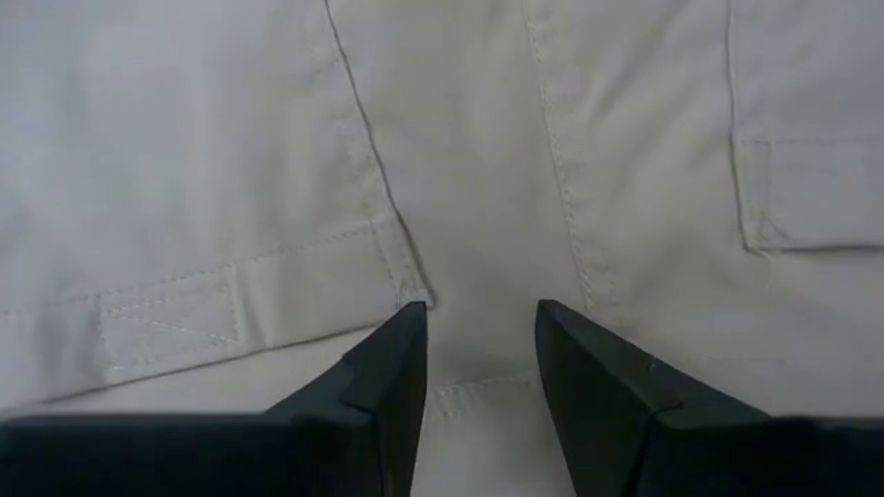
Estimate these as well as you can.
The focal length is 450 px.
Wrist camera up/down from the gripper axis toward the pocket @ [805, 42]: up
the pocket @ [805, 42] side-to-side offset relative to the gripper: 8.7cm to the right
